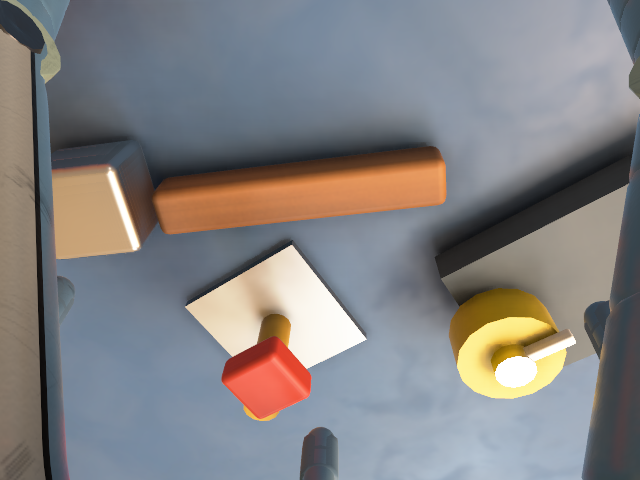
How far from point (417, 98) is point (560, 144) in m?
0.068

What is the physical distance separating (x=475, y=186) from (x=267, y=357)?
0.124 metres

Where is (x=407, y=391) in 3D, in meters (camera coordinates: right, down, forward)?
(0.051, 0.089, 0.313)

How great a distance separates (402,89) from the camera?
9.05 inches

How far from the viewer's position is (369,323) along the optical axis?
29.1cm

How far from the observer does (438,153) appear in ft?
0.754

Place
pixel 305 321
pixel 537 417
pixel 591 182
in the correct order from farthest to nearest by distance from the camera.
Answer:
pixel 537 417 > pixel 305 321 > pixel 591 182

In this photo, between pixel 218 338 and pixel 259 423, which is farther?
pixel 259 423

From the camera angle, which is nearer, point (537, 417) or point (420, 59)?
point (420, 59)

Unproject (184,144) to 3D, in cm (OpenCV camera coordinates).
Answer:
(-6.2, -4.4, 24.6)

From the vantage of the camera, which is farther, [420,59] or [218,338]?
[218,338]

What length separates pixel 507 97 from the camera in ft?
0.753

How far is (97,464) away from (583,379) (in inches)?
12.23

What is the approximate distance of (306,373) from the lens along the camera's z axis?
22.4cm

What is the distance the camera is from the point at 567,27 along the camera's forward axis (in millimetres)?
215

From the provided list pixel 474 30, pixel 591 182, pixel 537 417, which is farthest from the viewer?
pixel 537 417

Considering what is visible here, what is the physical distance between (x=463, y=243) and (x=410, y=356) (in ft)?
0.256

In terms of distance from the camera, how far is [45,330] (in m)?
0.049

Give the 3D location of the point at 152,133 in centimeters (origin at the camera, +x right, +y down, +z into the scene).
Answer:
(-7.6, -4.9, 24.4)

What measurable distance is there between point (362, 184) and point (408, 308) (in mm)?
88

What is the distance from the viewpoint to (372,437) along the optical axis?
333 mm

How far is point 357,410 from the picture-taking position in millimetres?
322

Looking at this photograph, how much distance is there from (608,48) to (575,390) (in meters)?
0.190
